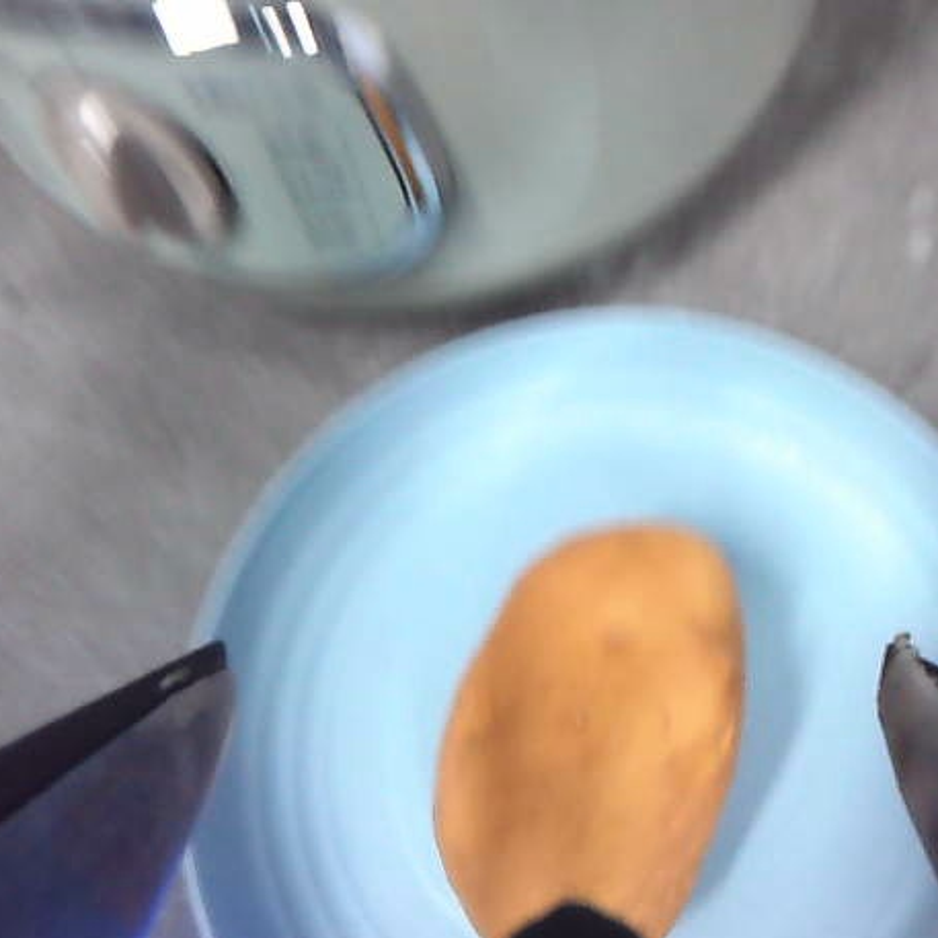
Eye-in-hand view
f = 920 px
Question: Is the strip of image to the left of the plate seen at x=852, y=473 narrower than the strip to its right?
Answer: No.

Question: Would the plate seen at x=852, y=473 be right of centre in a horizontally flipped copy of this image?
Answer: No.

